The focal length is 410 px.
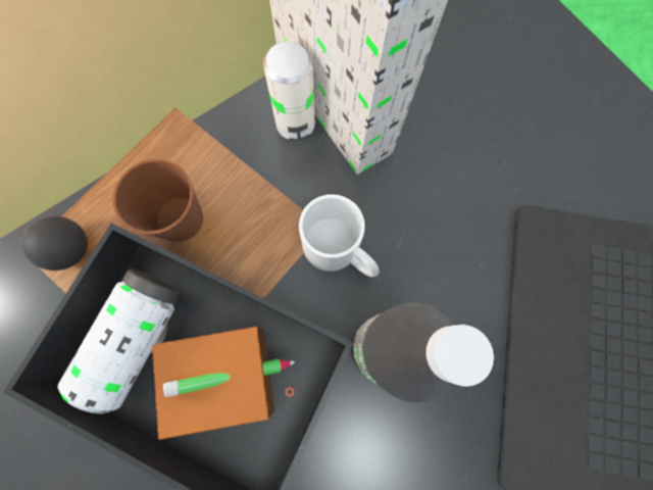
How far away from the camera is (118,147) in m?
1.016

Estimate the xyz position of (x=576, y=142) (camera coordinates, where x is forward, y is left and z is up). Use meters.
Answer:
(0.570, -0.348, 0.143)

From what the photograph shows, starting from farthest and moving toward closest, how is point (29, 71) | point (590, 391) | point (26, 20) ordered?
point (29, 71)
point (26, 20)
point (590, 391)

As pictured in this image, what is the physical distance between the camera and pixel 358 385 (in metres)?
0.492

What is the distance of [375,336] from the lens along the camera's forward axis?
12.35 inches

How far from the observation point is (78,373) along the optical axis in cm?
41.2

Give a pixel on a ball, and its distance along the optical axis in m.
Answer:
(54,243), 0.467 m

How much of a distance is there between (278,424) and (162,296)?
0.198 m

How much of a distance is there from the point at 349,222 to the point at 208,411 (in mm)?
268

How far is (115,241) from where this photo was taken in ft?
1.551

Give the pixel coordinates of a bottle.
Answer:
[419,352]

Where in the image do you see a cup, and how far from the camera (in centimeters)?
(158, 201), 52.6 centimeters

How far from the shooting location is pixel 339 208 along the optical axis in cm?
49.1

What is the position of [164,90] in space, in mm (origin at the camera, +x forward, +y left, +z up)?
(953, 376, 360)

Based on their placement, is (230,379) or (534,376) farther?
(534,376)

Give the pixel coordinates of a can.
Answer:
(291,89)

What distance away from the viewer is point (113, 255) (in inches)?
18.96

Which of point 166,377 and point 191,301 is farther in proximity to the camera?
point 191,301

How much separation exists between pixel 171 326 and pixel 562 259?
495 mm

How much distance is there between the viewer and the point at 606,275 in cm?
51.4

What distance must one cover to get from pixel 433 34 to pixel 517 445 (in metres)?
0.442
